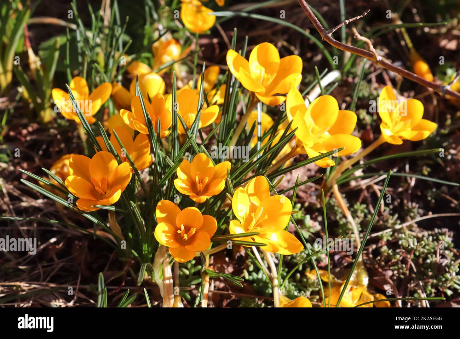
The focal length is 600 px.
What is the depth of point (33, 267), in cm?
42.4
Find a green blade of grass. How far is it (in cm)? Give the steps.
Position in the image: (364, 239)
Endpoints: (337, 306), (390, 170)
Size in the image = sqrt((390 - 337)^2 + (306 - 170)^2) = 146 px
True size ≈ 8.6 cm
Distance = focal length * true size / size in the image = 600 * 8.6 / 146 = 35.3 cm
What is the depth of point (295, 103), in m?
0.349
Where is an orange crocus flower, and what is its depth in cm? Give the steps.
Position in the image: (97, 179)
Endpoints: (66, 186), (130, 172)
Size in the image = sqrt((130 - 66)^2 + (186 - 172)^2) = 66 px
True size ≈ 3.7 cm
Distance = focal length * true size / size in the image = 600 * 3.7 / 66 = 33.6 cm
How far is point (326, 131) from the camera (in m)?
0.356
